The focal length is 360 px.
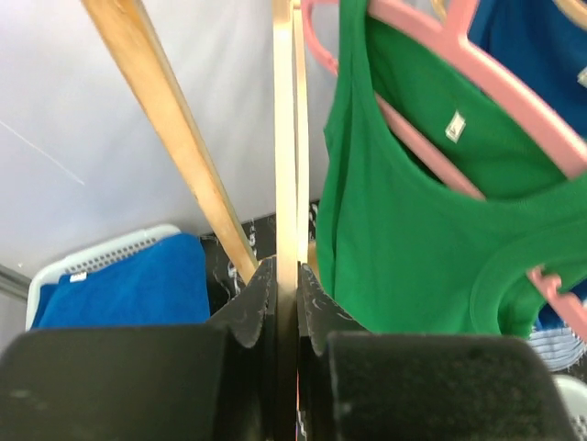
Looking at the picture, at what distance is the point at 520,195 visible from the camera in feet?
0.79

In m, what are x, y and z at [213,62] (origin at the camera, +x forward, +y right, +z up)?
(0.430, -0.099, 0.195)

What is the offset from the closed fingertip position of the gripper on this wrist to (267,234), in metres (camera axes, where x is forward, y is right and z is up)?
(0.566, -0.053, -0.002)

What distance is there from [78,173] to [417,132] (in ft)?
1.50

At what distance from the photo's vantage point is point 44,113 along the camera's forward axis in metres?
0.42

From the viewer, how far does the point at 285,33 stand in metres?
0.13

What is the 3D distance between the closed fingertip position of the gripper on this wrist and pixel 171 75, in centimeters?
10.5

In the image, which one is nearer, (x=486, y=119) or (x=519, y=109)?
(x=519, y=109)

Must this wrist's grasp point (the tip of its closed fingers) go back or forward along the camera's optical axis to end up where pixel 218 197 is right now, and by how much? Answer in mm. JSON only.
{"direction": "forward", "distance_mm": 90}

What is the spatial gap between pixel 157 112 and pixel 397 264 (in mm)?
312

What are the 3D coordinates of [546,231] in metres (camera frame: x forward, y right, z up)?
(0.212, 0.150, -0.004)

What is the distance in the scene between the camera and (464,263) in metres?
0.30

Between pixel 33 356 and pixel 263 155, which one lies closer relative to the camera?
pixel 33 356

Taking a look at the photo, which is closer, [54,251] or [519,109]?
[519,109]

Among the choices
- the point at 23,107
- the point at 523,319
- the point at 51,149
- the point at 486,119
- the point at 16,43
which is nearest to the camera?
the point at 486,119

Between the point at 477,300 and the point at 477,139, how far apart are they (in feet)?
0.44

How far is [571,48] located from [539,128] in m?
0.11

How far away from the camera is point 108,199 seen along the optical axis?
56.3 centimetres

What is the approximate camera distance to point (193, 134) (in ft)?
0.64

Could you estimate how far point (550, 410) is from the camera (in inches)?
1.18

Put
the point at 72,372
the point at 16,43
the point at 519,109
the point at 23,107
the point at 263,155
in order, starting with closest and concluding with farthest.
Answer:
1. the point at 72,372
2. the point at 519,109
3. the point at 16,43
4. the point at 23,107
5. the point at 263,155

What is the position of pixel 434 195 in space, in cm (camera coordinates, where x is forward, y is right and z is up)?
(29.9, 11.7, 2.4)

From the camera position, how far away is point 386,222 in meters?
0.39

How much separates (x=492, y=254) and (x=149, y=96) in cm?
24.9

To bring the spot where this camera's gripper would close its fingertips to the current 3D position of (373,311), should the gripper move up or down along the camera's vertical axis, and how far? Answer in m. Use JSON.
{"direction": "down", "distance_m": 0.103}

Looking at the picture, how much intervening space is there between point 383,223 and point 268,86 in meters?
0.24

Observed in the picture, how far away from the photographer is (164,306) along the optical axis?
1.678 ft
